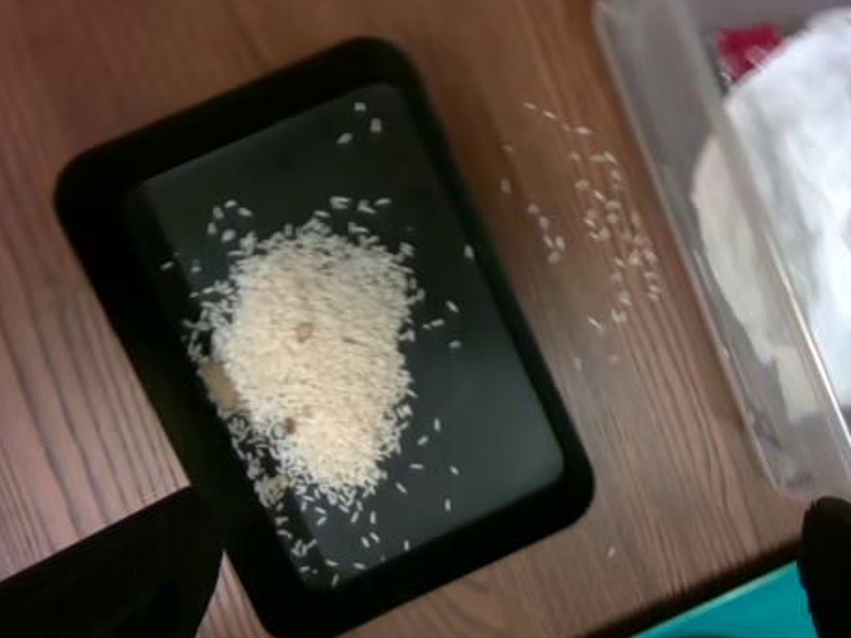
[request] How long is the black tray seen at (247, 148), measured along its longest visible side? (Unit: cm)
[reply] 29.8 cm.
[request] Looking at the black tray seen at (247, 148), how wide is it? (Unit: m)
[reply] 0.202 m.
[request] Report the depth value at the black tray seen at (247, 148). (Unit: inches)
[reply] 13.0 in.
